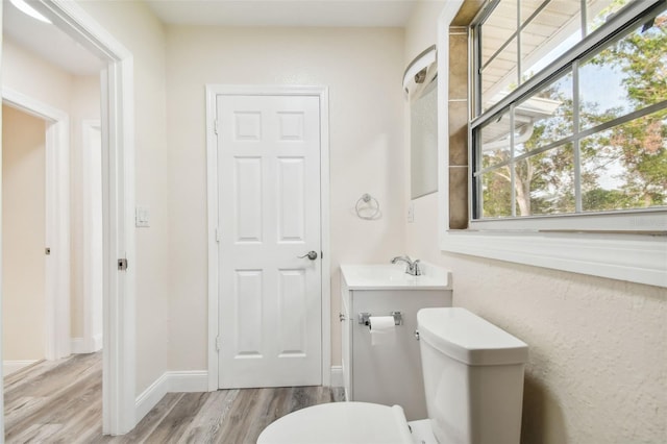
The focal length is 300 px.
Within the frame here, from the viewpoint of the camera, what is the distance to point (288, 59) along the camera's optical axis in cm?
210

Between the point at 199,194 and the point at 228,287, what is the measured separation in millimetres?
669

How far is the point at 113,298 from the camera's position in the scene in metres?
1.59

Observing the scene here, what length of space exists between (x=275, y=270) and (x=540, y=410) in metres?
1.58

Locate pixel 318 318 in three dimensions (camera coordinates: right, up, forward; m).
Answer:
(-0.10, -0.67, 2.08)

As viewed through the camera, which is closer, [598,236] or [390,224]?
[598,236]

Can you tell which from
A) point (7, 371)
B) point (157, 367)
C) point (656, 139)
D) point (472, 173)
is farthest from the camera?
point (7, 371)

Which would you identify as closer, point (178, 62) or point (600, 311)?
point (600, 311)

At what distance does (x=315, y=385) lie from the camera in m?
2.06

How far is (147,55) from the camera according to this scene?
73.1 inches

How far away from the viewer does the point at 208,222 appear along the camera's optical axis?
6.73 feet

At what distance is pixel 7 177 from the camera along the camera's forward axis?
2.53 m

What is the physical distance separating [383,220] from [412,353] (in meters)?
0.96

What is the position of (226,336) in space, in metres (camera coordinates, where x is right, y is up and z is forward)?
(-0.73, -0.78, 2.05)

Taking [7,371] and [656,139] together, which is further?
[7,371]

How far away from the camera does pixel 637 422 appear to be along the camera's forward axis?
0.60 metres

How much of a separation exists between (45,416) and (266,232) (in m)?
1.66

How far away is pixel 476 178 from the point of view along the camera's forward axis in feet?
4.51

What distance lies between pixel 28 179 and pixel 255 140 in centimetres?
212

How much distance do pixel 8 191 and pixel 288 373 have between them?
2.82 m

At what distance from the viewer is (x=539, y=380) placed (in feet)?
2.85

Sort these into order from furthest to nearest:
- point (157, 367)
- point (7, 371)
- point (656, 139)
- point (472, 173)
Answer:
1. point (7, 371)
2. point (157, 367)
3. point (472, 173)
4. point (656, 139)

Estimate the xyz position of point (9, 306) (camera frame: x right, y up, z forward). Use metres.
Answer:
(-2.79, -0.73, 2.58)
